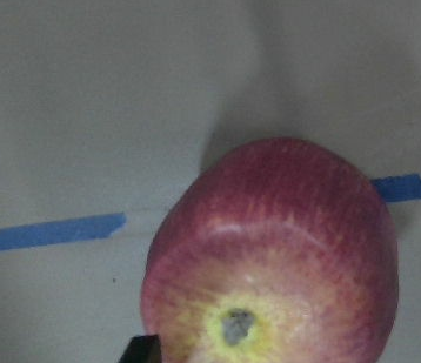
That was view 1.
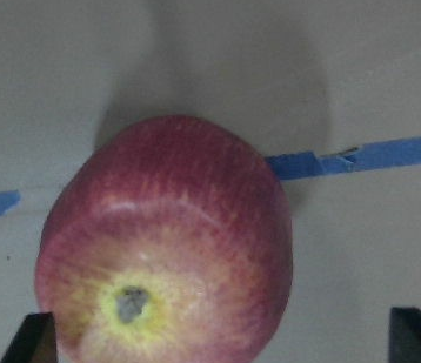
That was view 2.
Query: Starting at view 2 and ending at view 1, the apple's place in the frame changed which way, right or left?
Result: Right
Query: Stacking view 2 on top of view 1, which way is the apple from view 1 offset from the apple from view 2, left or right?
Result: Right
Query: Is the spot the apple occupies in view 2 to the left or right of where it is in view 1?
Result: Left
